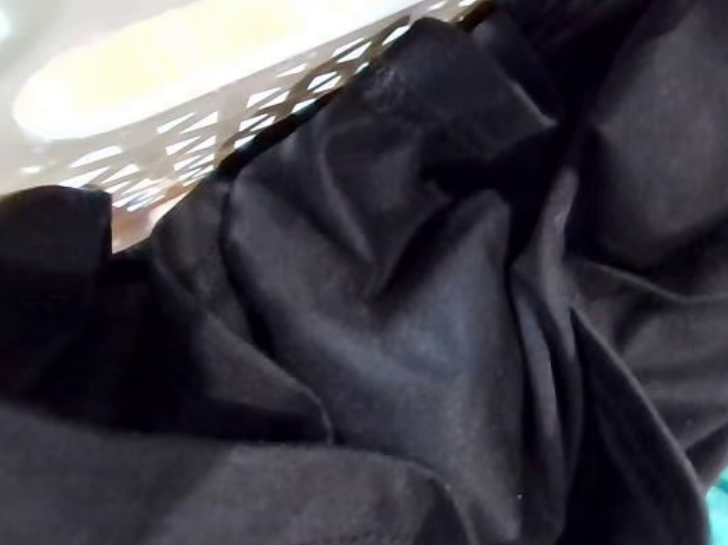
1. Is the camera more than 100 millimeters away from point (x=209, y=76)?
no
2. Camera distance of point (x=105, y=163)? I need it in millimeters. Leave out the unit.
76
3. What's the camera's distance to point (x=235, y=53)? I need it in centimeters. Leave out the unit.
6.3
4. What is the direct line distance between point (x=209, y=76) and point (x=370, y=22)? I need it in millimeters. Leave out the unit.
28
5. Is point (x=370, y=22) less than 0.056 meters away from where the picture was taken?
no
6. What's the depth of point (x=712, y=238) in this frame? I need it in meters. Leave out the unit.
0.087
